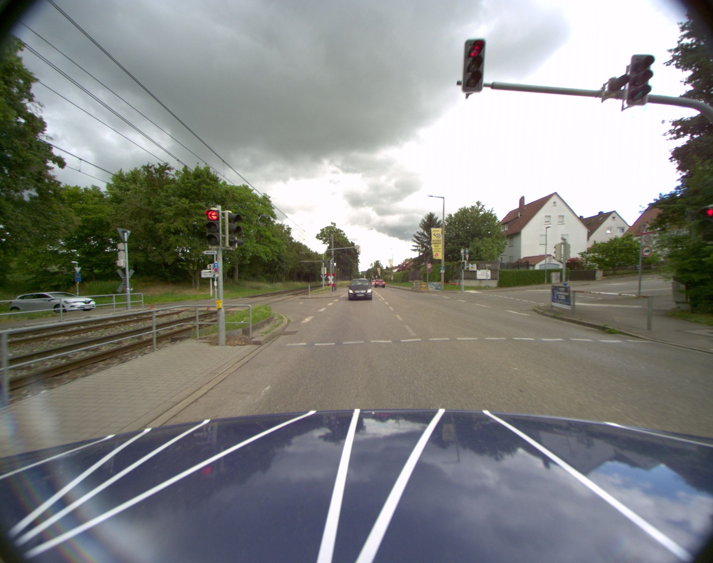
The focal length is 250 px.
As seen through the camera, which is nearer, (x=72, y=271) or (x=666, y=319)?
(x=666, y=319)

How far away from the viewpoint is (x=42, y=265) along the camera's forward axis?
25703mm

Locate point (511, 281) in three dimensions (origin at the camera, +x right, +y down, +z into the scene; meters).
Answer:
(16.15, -0.31, 26.32)

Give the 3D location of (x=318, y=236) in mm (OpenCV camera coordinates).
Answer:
(-8957, -10953, 56717)

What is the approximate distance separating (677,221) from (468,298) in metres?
10.7

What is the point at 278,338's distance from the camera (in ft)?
25.2

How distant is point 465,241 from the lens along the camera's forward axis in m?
35.3

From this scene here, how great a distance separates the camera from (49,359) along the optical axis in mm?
5654

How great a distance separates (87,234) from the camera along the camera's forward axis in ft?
85.9

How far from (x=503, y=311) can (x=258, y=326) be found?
1076 cm

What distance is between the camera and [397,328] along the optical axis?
8.15 metres

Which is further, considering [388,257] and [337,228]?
[388,257]

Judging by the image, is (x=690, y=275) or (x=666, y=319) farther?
(x=666, y=319)

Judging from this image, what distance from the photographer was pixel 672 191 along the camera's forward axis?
10.9 metres

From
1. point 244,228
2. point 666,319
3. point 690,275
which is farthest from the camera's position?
point 244,228

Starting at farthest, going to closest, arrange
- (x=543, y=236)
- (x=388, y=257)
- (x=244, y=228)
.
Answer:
(x=388, y=257), (x=543, y=236), (x=244, y=228)

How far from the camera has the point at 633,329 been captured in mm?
7401

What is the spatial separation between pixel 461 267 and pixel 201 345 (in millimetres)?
28917

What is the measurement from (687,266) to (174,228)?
110ft

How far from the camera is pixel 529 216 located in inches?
1463

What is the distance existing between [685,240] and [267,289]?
39.1 meters

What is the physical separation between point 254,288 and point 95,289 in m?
16.5

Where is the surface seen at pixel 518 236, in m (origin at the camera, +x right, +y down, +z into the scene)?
(23.63, -7.12, 36.88)
